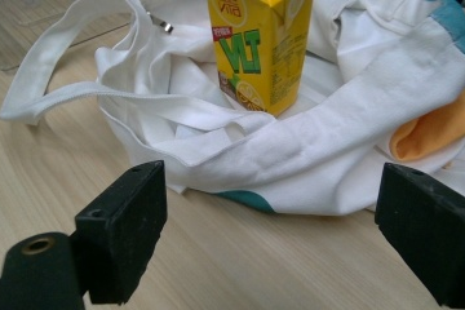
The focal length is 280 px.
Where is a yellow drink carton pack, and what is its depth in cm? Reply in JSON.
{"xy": [260, 27], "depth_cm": 17.8}
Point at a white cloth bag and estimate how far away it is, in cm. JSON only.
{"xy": [296, 164], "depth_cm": 17.4}
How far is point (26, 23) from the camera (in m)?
0.331
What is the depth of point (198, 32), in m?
0.276
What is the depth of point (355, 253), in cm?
17.8
